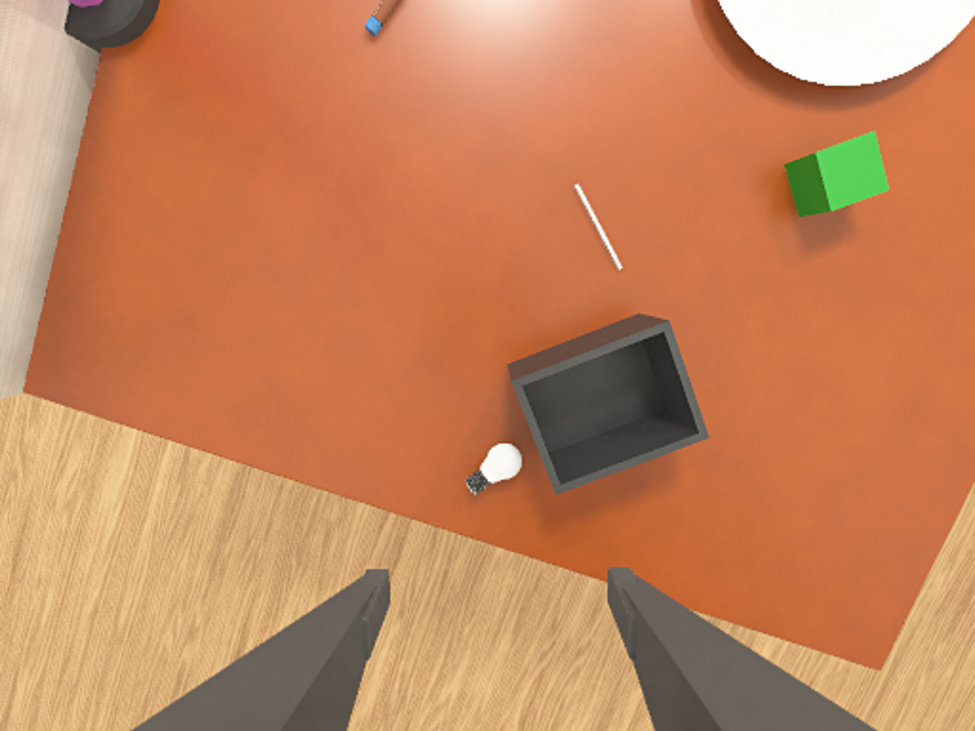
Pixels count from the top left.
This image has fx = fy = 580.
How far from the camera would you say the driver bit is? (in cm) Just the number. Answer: 45.2
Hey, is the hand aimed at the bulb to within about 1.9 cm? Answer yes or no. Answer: No
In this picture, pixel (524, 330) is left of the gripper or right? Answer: right
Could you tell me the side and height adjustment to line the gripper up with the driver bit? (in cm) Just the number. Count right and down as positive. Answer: (+8.0, -14.7)
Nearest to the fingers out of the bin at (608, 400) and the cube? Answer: bin
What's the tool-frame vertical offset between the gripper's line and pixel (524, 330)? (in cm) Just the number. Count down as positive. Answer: -6.6
